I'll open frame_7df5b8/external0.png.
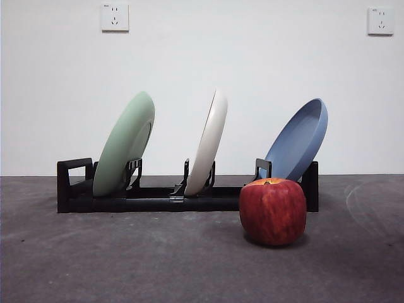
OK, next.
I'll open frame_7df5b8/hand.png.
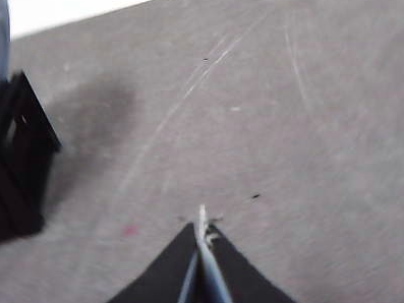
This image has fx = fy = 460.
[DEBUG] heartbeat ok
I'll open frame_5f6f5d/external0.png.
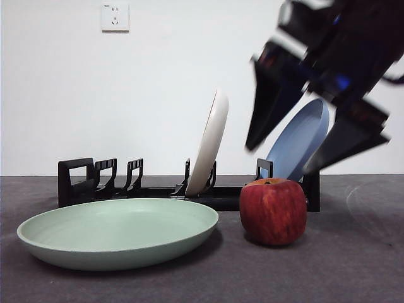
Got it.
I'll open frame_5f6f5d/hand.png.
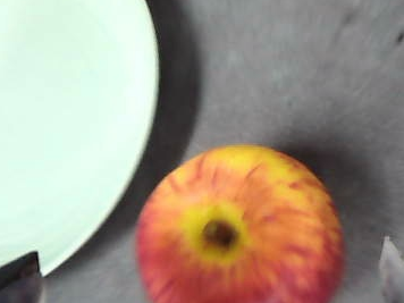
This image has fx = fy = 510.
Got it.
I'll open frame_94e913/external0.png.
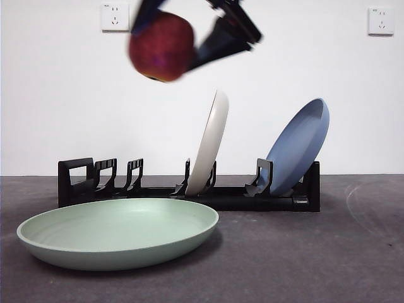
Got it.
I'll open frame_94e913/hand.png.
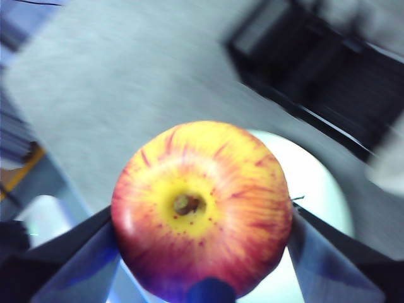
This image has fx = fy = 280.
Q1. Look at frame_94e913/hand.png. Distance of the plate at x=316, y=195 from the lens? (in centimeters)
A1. approximately 29.5 cm

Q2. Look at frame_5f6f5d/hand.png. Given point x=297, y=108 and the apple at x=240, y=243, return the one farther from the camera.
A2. point x=297, y=108

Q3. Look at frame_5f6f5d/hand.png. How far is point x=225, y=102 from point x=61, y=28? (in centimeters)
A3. approximately 9.7 cm

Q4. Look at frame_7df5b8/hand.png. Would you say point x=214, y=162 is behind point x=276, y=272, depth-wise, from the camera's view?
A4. yep

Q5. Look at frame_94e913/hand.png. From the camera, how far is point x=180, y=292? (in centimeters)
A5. approximately 9.0 cm

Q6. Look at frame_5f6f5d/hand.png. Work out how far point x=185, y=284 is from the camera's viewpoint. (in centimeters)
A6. approximately 16.3 cm

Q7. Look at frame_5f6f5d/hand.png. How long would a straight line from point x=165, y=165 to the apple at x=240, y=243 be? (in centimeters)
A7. approximately 8.6 cm

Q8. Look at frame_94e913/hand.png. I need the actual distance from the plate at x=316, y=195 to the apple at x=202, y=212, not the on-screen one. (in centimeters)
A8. approximately 23.3 cm

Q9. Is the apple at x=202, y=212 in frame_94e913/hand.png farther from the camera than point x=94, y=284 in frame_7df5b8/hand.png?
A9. nope

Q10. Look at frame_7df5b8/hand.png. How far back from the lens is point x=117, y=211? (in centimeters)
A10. approximately 33.1 cm

